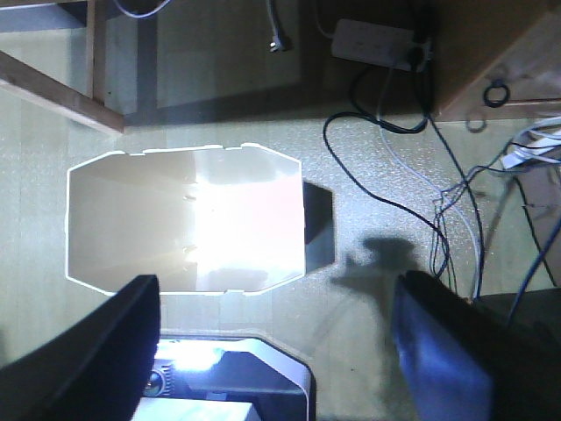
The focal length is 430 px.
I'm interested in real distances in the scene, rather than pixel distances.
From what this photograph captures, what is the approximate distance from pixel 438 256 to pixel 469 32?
461 mm

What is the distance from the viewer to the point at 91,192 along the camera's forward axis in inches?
23.24

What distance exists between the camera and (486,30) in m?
0.684

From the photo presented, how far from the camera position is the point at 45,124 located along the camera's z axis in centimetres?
108.2

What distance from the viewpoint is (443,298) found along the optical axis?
10.4cm

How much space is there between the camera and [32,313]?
105.4cm

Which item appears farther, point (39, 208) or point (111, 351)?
point (39, 208)

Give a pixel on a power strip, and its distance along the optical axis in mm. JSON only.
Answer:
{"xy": [377, 39], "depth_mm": 985}

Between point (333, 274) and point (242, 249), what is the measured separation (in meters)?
0.217

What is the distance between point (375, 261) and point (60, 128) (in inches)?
32.36

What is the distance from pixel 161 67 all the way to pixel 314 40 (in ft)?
1.224

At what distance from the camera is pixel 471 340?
0.085 metres

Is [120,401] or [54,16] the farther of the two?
[54,16]

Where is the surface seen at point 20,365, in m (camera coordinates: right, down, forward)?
(-0.048, 0.031, 0.081)

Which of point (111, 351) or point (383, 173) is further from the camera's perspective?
point (383, 173)

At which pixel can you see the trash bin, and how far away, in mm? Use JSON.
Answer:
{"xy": [185, 220], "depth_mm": 910}

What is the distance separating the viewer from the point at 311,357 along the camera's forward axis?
982mm

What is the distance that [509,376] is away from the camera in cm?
7.1

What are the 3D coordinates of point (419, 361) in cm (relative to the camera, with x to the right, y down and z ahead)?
(3.4, 4.0, 10.7)
